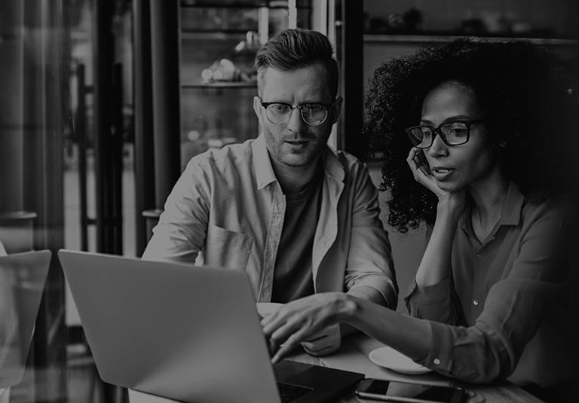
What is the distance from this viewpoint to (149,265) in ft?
3.04

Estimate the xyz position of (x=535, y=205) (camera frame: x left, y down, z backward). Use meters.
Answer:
(-0.58, 0.01, -1.54)

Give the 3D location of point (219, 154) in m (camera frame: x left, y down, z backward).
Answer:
(0.22, -0.15, -1.98)

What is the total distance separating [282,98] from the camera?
71.1 inches

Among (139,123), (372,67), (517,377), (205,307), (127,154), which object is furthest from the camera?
(127,154)

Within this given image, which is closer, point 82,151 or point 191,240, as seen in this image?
point 191,240

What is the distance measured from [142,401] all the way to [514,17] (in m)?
0.83

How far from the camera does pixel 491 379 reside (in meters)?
1.14

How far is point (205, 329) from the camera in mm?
936

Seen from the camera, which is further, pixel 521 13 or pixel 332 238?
pixel 332 238

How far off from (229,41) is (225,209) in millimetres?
1987

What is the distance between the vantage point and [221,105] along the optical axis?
3695 millimetres

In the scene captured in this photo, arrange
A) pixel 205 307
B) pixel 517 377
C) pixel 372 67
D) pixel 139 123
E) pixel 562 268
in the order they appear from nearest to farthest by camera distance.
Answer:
1. pixel 562 268
2. pixel 205 307
3. pixel 517 377
4. pixel 372 67
5. pixel 139 123

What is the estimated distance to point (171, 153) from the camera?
9.85 feet

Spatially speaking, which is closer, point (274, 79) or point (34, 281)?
point (34, 281)

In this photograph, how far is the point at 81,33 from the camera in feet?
11.2

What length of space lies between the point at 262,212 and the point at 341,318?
3.02 feet

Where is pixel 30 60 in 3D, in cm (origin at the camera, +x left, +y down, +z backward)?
(82, -45, -204)

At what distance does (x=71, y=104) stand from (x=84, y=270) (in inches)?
88.0

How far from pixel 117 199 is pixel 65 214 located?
1.89 ft

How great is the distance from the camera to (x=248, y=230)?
76.3 inches

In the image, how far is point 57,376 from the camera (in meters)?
2.57

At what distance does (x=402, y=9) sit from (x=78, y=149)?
70.9 inches
